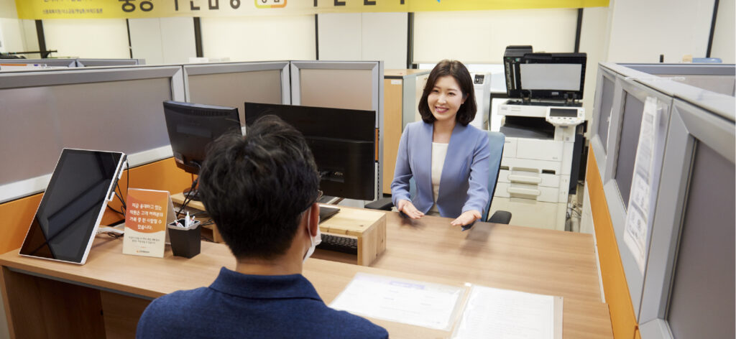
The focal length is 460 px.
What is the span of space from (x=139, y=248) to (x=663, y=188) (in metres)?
1.43

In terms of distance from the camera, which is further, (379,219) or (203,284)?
(379,219)

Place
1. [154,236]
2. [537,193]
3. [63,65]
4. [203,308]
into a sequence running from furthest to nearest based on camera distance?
[63,65] → [537,193] → [154,236] → [203,308]

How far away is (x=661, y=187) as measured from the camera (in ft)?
2.15

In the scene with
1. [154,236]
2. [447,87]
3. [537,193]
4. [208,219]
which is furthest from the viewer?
[537,193]

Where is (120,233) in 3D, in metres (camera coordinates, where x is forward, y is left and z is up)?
(1.61, 0.87, -0.22)

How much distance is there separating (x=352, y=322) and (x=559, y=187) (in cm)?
303

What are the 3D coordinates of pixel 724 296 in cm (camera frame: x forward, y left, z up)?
(48, -37, -13)

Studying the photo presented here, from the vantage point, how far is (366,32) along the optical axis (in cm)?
574

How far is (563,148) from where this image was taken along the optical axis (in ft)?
10.7

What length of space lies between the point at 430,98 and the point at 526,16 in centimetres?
354

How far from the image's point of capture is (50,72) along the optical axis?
1.58 metres

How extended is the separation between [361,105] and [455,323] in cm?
170

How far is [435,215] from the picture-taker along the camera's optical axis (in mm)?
2219

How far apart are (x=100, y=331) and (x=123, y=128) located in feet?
2.70

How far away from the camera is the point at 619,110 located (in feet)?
4.56

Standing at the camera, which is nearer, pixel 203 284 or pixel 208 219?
pixel 203 284

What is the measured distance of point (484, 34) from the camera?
17.4ft

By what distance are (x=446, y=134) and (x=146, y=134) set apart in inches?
53.1

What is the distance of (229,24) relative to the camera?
6.46 metres

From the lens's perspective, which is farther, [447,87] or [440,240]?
[447,87]

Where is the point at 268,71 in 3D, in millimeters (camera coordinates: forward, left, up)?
(2639, 569, 561)

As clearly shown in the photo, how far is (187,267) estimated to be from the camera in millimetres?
1388
